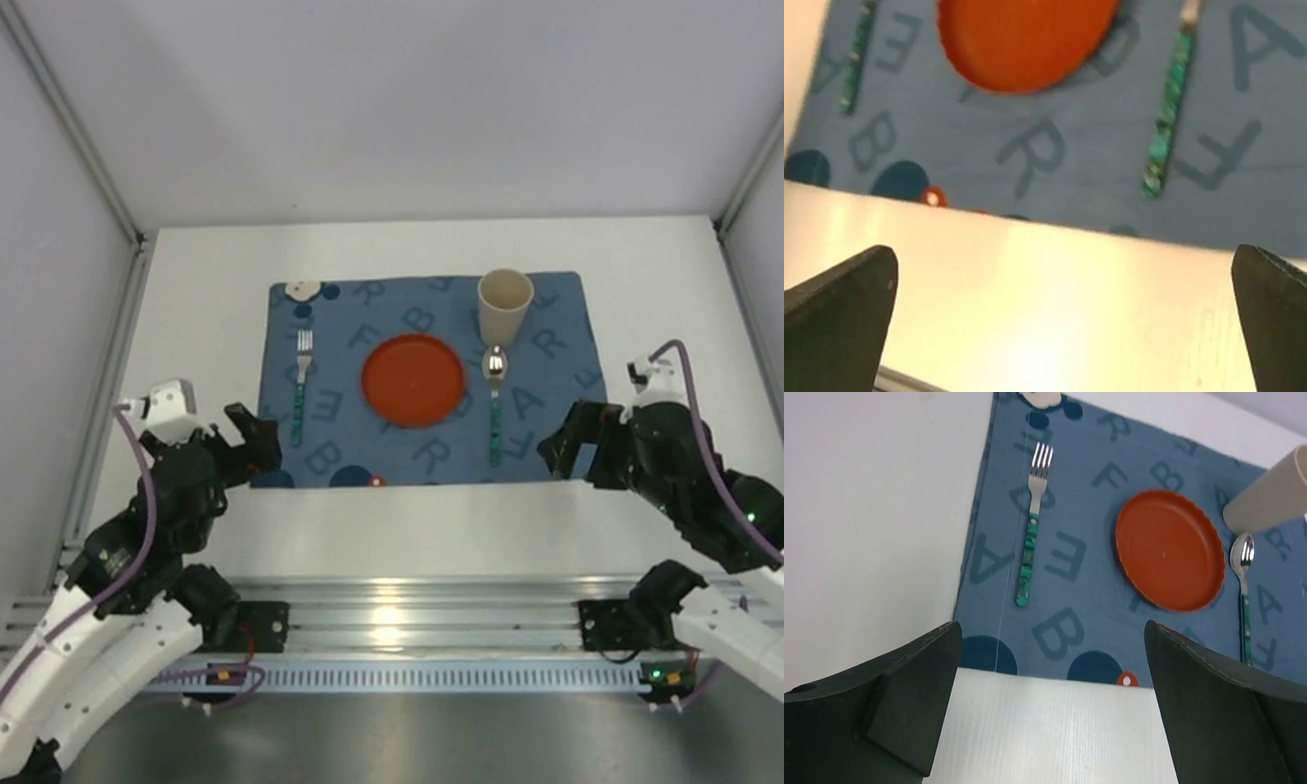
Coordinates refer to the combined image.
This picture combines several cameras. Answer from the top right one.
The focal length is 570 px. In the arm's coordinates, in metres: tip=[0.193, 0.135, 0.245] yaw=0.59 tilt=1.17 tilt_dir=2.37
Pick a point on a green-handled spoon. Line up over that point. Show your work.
Green-handled spoon: pixel (1182, 58)
Where the gripper would land: (1234, 294)
Gap right in the image ≈ -0.024 m
Gap up in the image ≈ 0.163 m
Image right, in the arm's axes = (cos(yaw), sin(yaw)) = (cos(0.59), sin(0.59)) = (0.831, 0.556)
Image up, in the arm's axes = (-sin(yaw), cos(yaw)) = (-0.556, 0.831)
Move = gap right × image right + gap up × image up = -0.024 × (0.831, 0.556) + 0.163 × (-0.556, 0.831) = (-0.111, 0.122) m
Goal = tip + move = (0.193, 0.135) + (-0.111, 0.122) = (0.082, 0.257) m
Distance to move = √((-0.111)² + 0.122²) = 0.165 m
Lined up to begin with (within 0.02 m)? 0.165 ≥ 0.02, so no
